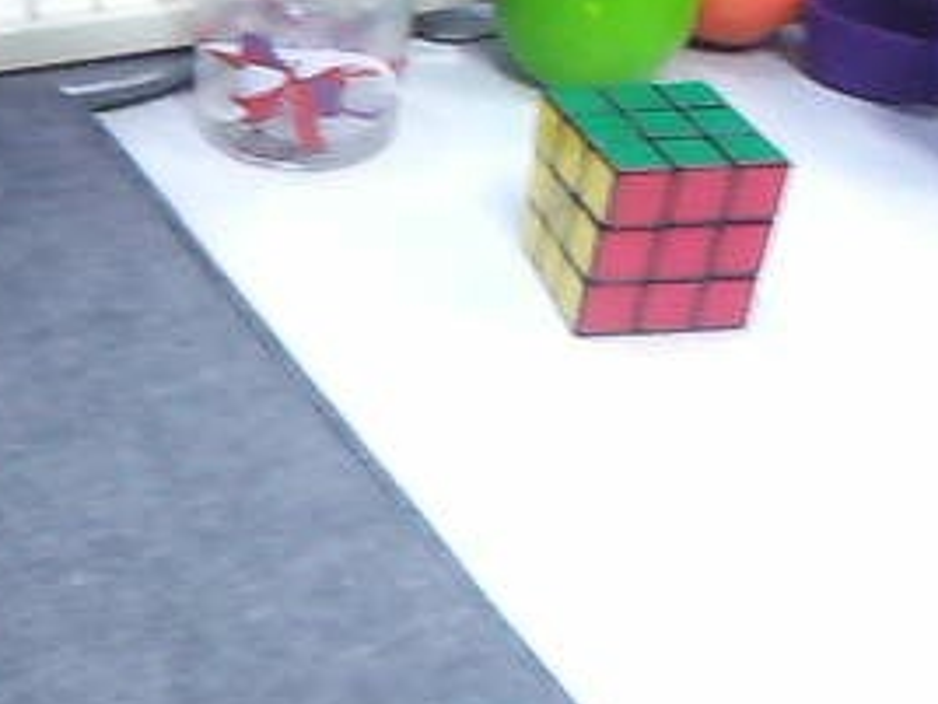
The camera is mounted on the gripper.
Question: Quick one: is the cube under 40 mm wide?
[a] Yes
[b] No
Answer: [b]

